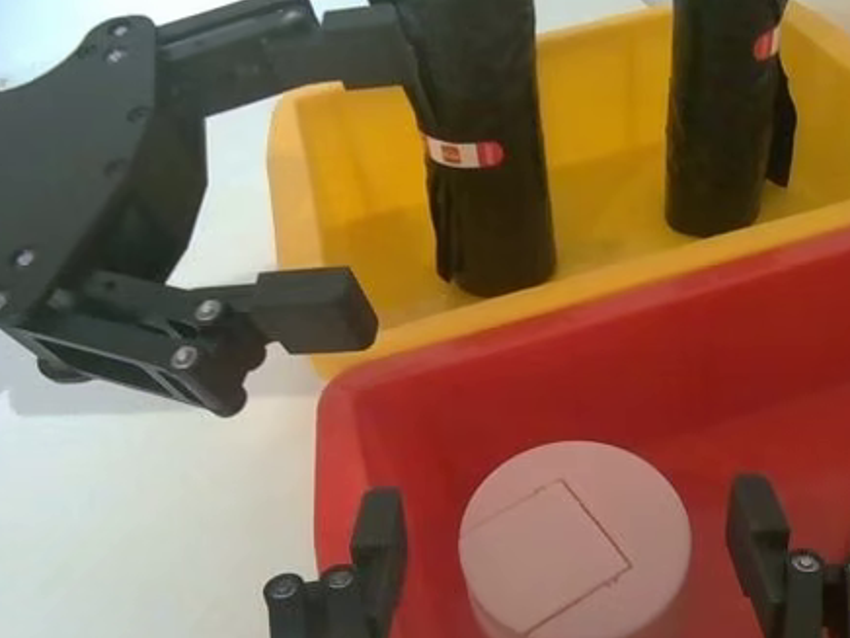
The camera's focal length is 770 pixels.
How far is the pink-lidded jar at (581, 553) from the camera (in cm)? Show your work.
Real size ≈ 4.8 cm
Opposite edges: (459, 553), (691, 553)
Apparent size = 691 - 459 = 232 px
Depth = focal length × real size / apparent size = 770 × 4.8 / 232 = 15.9 cm
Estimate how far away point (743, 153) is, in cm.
30.9
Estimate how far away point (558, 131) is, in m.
0.378
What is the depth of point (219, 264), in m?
0.367
